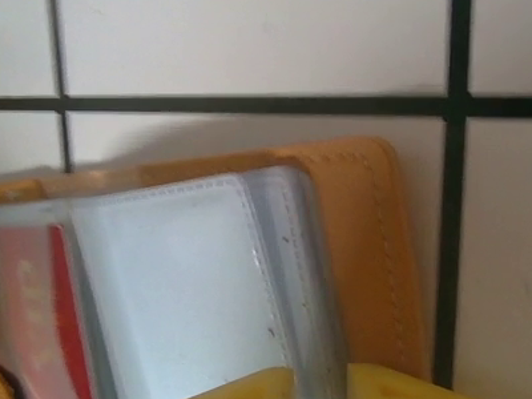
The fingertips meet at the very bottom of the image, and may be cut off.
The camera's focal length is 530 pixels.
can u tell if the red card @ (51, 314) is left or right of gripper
left
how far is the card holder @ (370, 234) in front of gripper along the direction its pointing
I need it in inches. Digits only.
0.4
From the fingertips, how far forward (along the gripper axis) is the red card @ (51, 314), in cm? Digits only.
3.3
